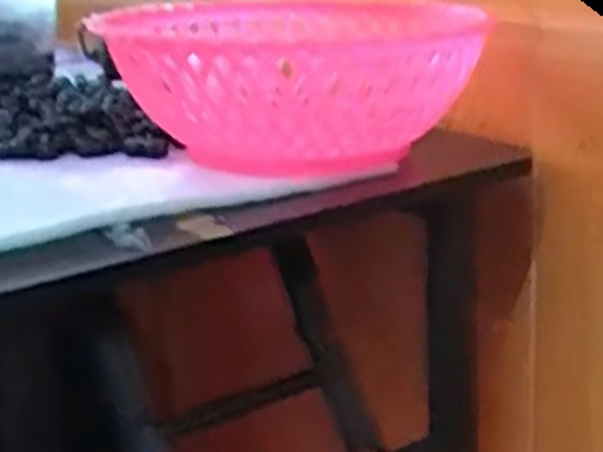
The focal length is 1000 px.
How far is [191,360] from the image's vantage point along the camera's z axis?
28.76 inches

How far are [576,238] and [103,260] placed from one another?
0.416m

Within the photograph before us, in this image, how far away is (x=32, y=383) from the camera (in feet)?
2.180

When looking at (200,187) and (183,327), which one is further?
(200,187)

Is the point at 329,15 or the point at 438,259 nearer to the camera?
the point at 329,15

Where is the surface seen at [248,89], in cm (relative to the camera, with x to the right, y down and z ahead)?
(-3.6, -9.4, 68.8)

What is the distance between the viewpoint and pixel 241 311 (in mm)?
739

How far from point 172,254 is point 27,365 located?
0.383 ft

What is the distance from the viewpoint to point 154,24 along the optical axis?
67.7cm

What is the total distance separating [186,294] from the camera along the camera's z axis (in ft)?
2.207

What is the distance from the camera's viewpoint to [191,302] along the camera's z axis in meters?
0.681

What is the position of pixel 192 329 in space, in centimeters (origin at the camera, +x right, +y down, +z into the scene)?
(-7.6, 7.2, 70.4)

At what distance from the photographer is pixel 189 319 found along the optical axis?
0.695m

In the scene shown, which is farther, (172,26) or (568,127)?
(568,127)

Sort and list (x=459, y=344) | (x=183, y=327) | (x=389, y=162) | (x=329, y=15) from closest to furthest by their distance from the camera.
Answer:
(x=329, y=15)
(x=183, y=327)
(x=389, y=162)
(x=459, y=344)

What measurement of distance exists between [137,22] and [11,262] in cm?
18.4

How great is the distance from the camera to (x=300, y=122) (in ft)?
2.275

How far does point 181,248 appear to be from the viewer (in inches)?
25.83

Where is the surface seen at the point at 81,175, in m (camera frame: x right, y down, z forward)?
(-0.194, -0.045, 0.893)

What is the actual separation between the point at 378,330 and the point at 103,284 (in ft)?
1.302

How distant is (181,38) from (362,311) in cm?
38.8

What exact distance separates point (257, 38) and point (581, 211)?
33.3 cm

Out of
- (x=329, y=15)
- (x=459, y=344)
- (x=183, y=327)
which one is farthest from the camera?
(x=459, y=344)
